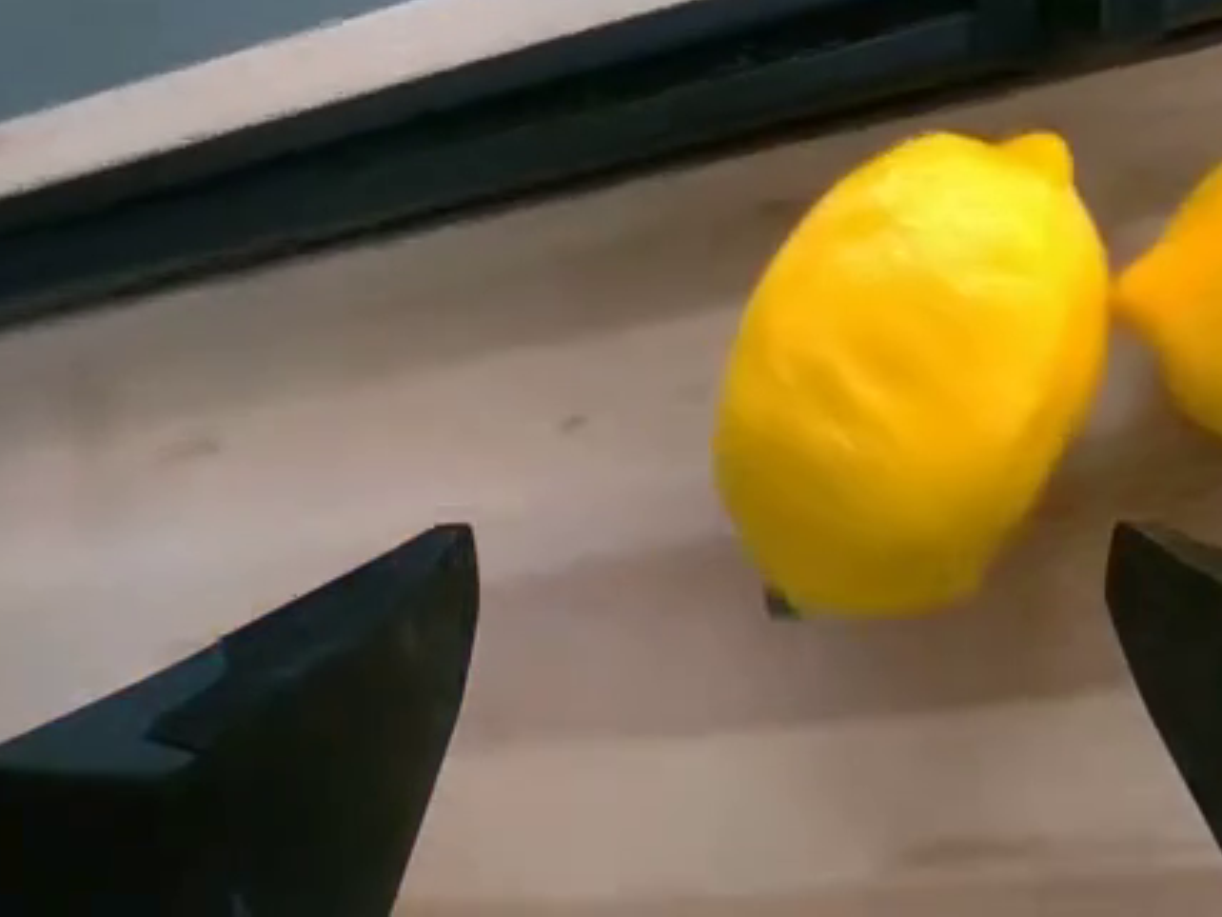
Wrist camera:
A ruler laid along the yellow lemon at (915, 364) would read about 3 inches.
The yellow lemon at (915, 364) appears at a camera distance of 4 inches.
